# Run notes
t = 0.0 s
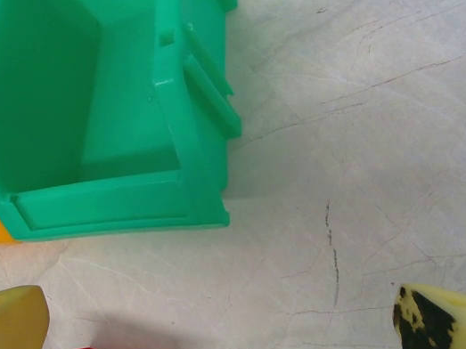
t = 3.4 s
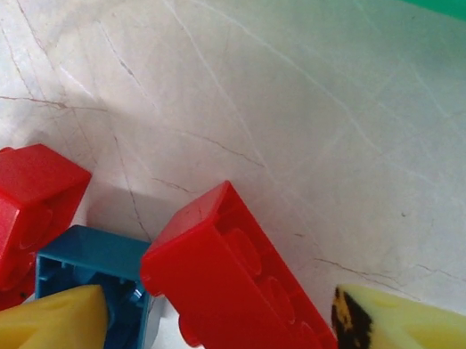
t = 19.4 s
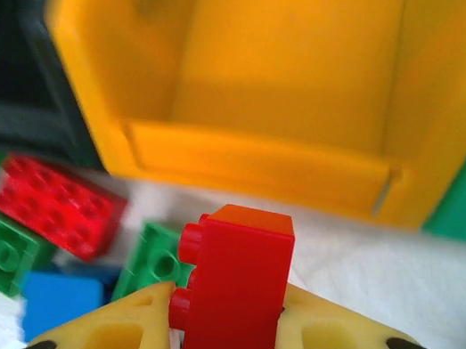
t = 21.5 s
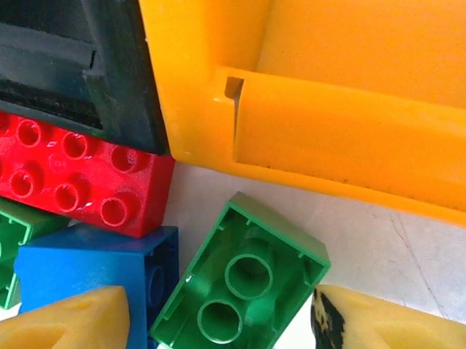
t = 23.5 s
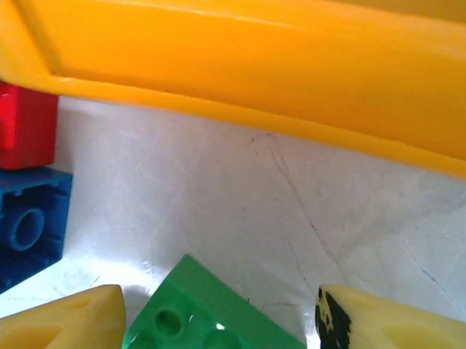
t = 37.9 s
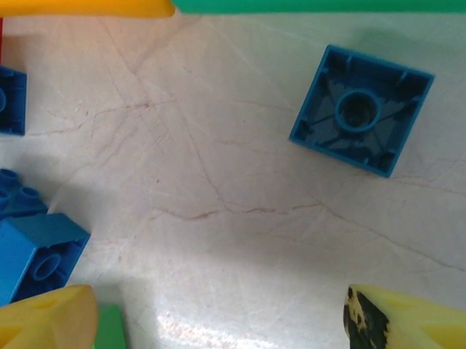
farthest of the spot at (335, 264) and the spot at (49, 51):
the spot at (49, 51)
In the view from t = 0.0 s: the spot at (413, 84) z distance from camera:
16.7 cm
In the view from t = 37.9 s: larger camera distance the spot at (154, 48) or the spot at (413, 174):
the spot at (154, 48)
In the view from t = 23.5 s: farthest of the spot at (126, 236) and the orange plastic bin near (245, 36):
the spot at (126, 236)
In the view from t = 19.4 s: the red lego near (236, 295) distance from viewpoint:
7.3 cm
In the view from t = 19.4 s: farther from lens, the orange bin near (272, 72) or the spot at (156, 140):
the orange bin near (272, 72)
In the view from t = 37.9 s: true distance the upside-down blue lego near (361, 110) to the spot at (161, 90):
8.1 cm
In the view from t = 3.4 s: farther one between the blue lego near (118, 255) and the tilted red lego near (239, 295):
the blue lego
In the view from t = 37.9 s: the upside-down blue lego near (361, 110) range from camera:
11.4 cm
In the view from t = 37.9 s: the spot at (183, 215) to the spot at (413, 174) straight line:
8.6 cm
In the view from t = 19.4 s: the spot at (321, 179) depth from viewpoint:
12.0 cm
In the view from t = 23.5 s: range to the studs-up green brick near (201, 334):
9.4 cm
